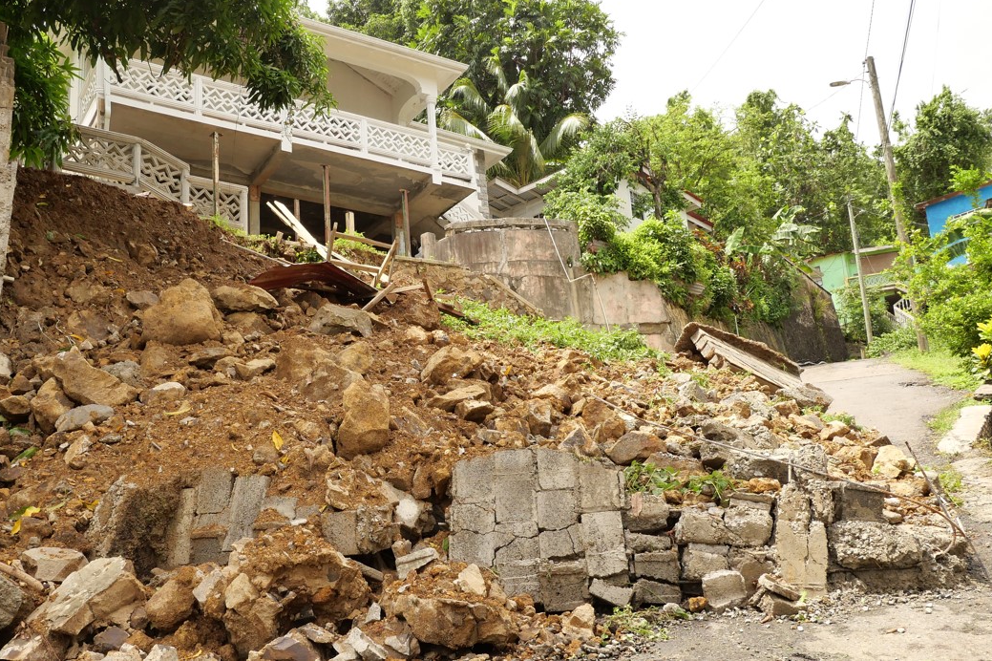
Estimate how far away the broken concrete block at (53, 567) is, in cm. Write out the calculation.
Endpoints: (19, 559), (87, 559)
Actual span ≈ 37.5 cm
Span in pixels = 87 - 19 = 68 px
Focal length ≈ 900 px
Depth = focal length · actual span / span in pixels = 900 · 37.5 / 68 = 496.3 cm
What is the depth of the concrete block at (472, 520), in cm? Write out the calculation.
Endpoints: (449, 518), (495, 519)
Actual span ≈ 28.7 cm
Span in pixels = √((495 - 449)² + (519 - 518)²) = 46 px
Depth = focal length · actual span / span in pixels = 900 · 28.7 / 46 = 561.5 cm
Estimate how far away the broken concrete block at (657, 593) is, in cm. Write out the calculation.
Endpoints: (633, 592), (681, 592)
Actual span ≈ 29.6 cm
Span in pixels = 681 - 633 = 48 px
Depth = focal length · actual span / span in pixels = 900 · 29.6 / 48 = 555.0 cm
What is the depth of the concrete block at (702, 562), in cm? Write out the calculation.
Endpoints: (681, 563), (728, 563)
Actual span ≈ 29.3 cm
Span in pixels = 728 - 681 = 47 px
Depth = focal length · actual span / span in pixels = 900 · 29.3 / 47 = 561.1 cm
